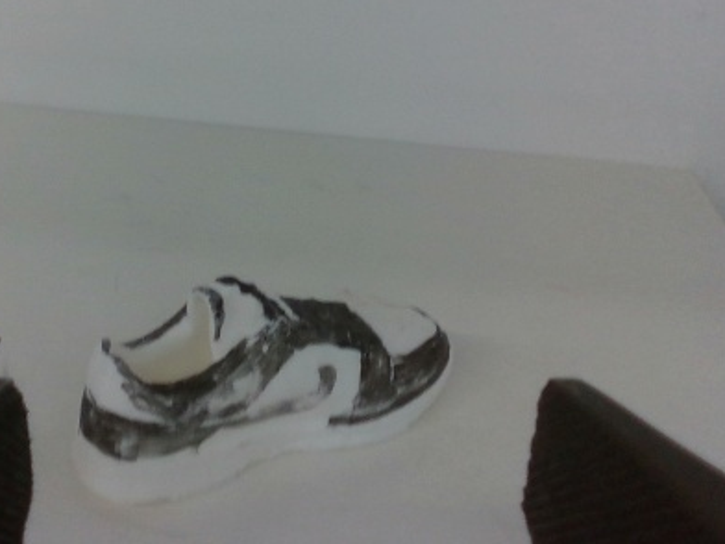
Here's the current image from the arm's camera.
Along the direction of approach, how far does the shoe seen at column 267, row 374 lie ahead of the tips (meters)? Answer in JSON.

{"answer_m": 0.190}

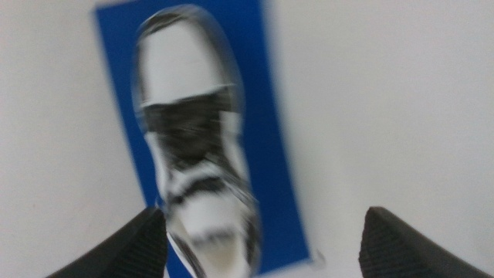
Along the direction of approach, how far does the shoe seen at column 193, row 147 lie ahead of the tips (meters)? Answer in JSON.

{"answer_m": 0.064}

